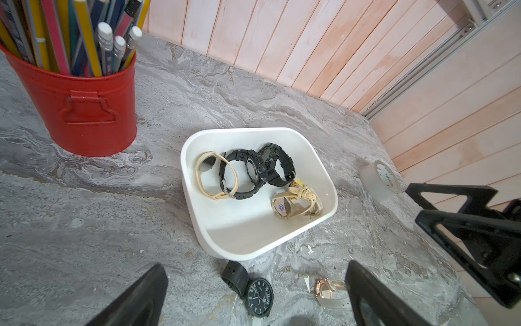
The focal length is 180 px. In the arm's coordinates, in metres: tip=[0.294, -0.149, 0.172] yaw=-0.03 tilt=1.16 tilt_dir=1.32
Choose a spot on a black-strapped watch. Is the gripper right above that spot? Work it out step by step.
Black-strapped watch: at (254, 290)
Where the gripper would land: (194, 292)
Offset right in the picture ≈ 0.072 m
Offset up in the picture ≈ 0.003 m
Picture right, in the arm's axes = (cos(yaw), sin(yaw)) = (cos(-0.03), sin(-0.03)) = (1.000, -0.030)
Picture up, in the arm's axes = (-sin(yaw), cos(yaw)) = (0.030, 1.000)
Move = offset right * picture right + offset up * picture up = 0.072 * (1.000, -0.030) + 0.003 * (0.030, 1.000) = (0.072, 0.001) m
Target = tip + move = (0.294, -0.149) + (0.072, 0.001) = (0.366, -0.148) m
Distance to move = sqrt(0.072^2 + 0.001^2) = 0.072 m
Lined up (within 0.02 m)? 0.072 >= 0.02, so no
